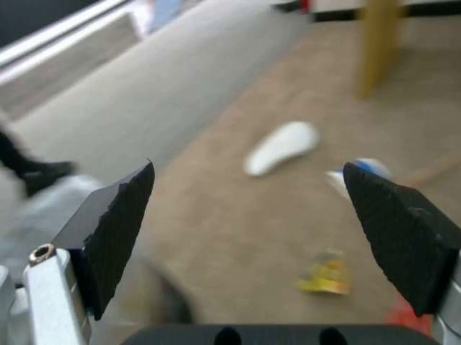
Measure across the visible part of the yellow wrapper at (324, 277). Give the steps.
True size ≈ 9.3 cm
Edges: (323, 292), (327, 250)
Size in the image = sqrt((327 - 323)^2 + (292 - 250)^2) = 42 px
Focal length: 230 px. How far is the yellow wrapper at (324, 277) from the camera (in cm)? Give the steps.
Distance = focal length * true size / size in the image = 230 * 9.3 / 42 = 50.9 cm
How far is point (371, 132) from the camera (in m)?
0.765
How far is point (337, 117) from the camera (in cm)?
86.3
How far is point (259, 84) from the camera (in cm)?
122.3
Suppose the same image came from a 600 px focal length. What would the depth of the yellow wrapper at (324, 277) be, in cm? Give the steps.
Distance = focal length * true size / size in the image = 600 * 9.3 / 42 = 132.9 cm
